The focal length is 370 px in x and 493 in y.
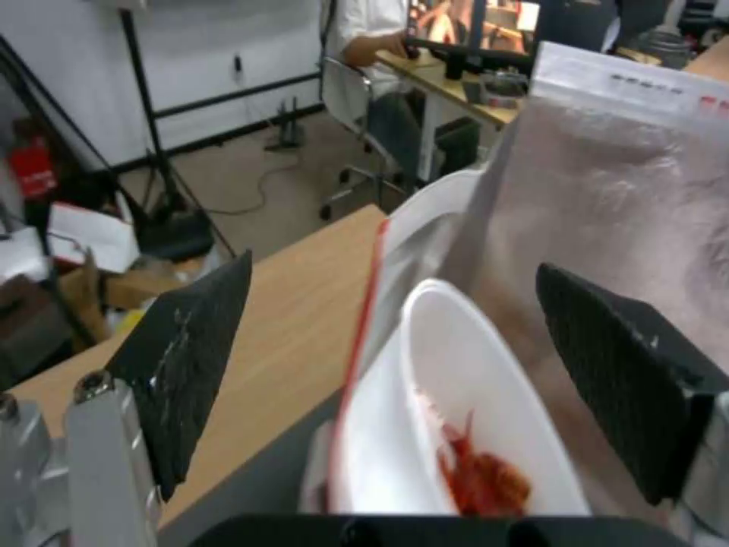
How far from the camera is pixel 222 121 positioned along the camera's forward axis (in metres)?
2.713

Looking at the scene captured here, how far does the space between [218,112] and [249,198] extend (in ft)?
2.136

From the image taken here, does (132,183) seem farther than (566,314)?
Yes

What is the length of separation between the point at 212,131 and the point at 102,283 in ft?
4.791

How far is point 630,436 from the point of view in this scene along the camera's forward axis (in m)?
0.090

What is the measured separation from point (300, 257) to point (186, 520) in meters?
0.367

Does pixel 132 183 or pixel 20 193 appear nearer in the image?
pixel 20 193

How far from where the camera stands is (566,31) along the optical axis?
3.619 ft

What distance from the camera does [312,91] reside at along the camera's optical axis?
3069 mm

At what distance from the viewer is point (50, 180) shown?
194.2cm

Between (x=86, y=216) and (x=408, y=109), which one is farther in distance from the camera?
(x=408, y=109)

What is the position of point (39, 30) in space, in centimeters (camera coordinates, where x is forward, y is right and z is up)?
(193.7, -171.4, 97.2)

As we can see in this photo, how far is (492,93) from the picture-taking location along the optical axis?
3.997 ft

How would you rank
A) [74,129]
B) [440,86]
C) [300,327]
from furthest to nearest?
[74,129] > [440,86] > [300,327]

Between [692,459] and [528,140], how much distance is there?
29.1cm

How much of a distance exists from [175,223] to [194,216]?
99 millimetres

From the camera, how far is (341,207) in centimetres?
238.6

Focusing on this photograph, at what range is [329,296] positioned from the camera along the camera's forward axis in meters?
0.611

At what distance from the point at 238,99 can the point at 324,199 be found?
3.033 feet

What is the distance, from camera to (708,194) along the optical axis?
28.8cm

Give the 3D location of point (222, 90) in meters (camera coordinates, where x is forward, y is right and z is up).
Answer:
(2.646, -1.020, 0.995)

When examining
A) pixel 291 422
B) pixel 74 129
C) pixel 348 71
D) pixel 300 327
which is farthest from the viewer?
pixel 74 129

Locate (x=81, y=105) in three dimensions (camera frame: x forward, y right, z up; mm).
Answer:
(2170, -1677, 757)
